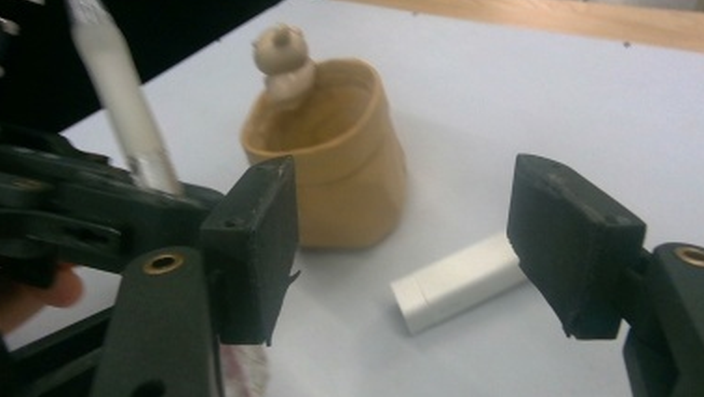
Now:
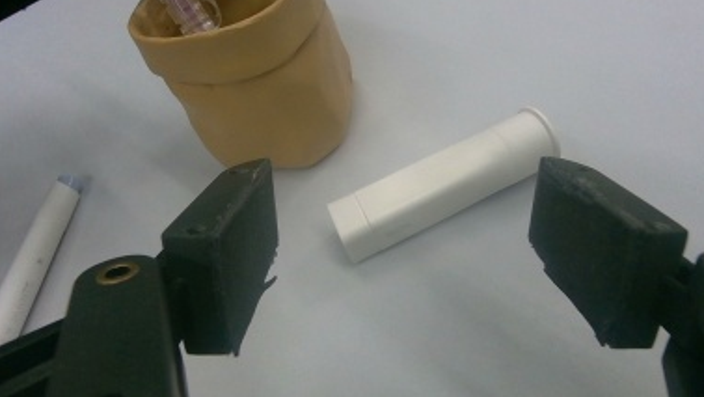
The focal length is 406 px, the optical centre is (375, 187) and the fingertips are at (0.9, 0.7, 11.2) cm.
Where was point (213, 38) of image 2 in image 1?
[312, 156]
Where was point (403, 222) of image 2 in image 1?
[455, 300]
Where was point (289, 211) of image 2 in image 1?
[352, 285]
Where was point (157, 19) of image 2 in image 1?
[265, 136]
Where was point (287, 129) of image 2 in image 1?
[356, 218]
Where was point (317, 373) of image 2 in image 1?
out of view
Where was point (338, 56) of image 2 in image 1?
[397, 156]
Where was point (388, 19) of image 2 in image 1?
[434, 114]
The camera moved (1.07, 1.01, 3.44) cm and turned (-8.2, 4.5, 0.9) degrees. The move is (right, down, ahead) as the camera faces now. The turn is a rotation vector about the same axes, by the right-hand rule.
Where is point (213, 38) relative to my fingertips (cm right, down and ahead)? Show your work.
Same point in image 1: (312, 156)
Lens distortion: small
With the camera's turn undone = (312, 156) rotated by (8.2, -4.5, -0.9) degrees = (276, 97)
Disparity in x = 276 - 213 = 63 px
Pixels from centre = 276 - 375 = -99 px
Depth = (focal length * move right - pixels from centre * move ahead) / disparity = (406 * 1.07 - (-99) * 3.44) / 63 = (434.42 - (-340.56)) / 63 = 774.98 / 63 = 12.3 cm
Right of the camera = (x - centre x) * depth / focal length = (213 - 375) * 12.3 / 406 = -4.9 cm
Down from the camera = (y - centre y) * depth / focal length = (38 - 187) * 12.3 / 406 = -4.5 cm
From the fingertips = (right, down, depth) - fingertips = (-4.9, -4.5, 12.3) - (0.9, 0.7, 11.2) = (-5.8, -5.2, 1.1) cm
Would closing now pinch that exact spot? no
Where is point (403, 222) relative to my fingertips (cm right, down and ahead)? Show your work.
Same point in image 1: (455, 300)
Lens distortion: small
With the camera's turn undone = (455, 300) rotated by (8.2, -4.5, -0.9) degrees = (422, 237)
Disparity in x = 422 - 403 = 19 px
Pixels from centre = 422 - 375 = 47 px
Depth = (focal length * move right - pixels from centre * move ahead) / disparity = (406 * 1.07 - 47 * 3.44) / 19 = (434.42 - 161.68) / 19 = 272.74 / 19 = 14.4 cm
Right of the camera = (x - centre x) * depth / focal length = (403 - 375) * 14.4 / 406 = 1.0 cm
Down from the camera = (y - centre y) * depth / focal length = (222 - 187) * 14.4 / 406 = 1.2 cm
From the fingertips = (right, down, depth) - fingertips = (1.0, 1.2, 14.4) - (0.9, 0.7, 11.2) = (0.1, 0.5, 3.2) cm
Would closing now pinch that exact spot? no
